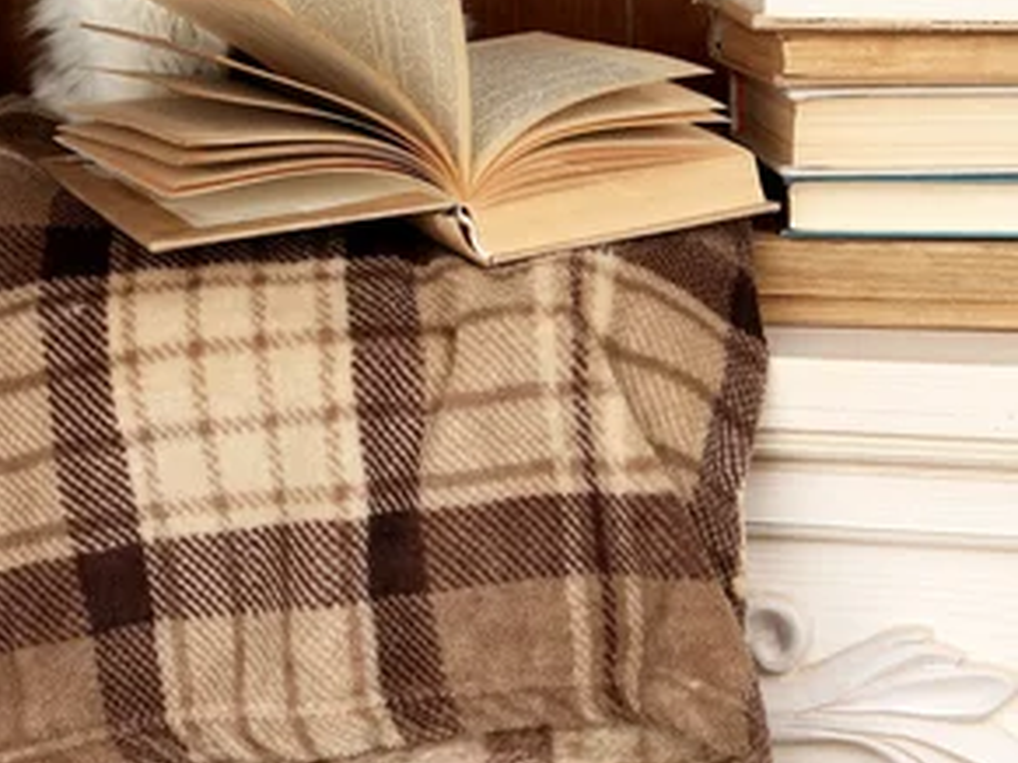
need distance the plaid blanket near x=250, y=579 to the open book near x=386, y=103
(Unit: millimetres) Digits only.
227
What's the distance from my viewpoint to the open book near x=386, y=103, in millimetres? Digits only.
1597
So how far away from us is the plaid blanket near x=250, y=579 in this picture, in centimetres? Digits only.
155.5
